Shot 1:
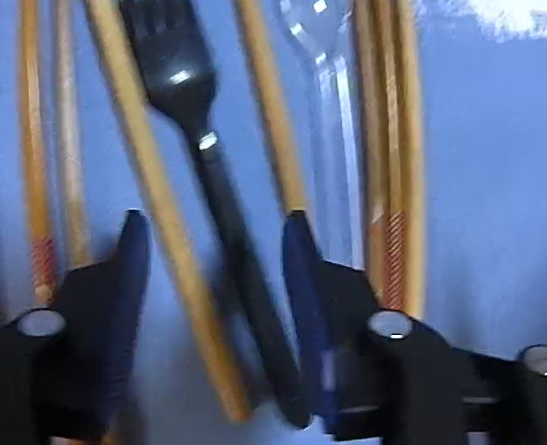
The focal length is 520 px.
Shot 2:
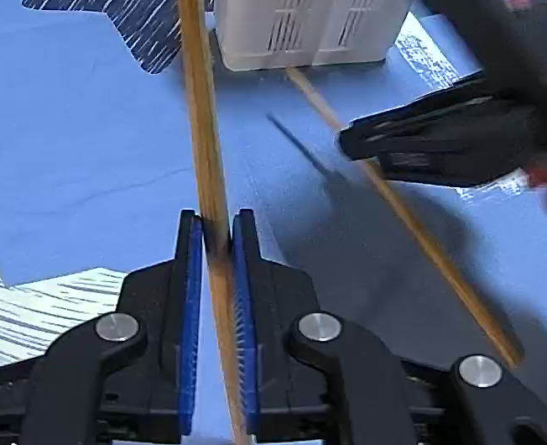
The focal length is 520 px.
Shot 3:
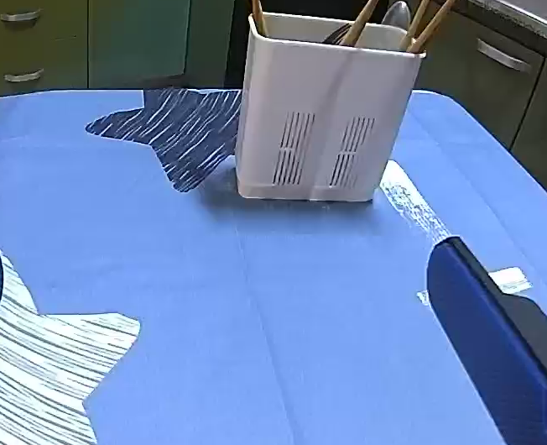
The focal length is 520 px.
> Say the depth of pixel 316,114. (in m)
approx. 0.420 m
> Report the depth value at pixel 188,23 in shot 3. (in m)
approx. 1.841 m
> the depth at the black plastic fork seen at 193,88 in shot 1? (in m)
approx. 0.159 m
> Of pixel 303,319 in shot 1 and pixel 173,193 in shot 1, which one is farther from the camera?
pixel 173,193 in shot 1
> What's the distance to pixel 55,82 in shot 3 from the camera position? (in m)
approx. 1.678 m
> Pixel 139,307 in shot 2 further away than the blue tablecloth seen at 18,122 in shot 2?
no
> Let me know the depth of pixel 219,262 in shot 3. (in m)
approx. 0.414 m
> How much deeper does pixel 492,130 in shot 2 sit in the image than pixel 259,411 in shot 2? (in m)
approx. 0.092 m
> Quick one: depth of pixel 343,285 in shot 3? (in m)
approx. 0.415 m
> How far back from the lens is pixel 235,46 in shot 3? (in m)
approx. 1.646 m
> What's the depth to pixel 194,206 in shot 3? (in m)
approx. 0.458 m
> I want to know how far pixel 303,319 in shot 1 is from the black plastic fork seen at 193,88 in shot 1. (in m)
approx. 0.090 m
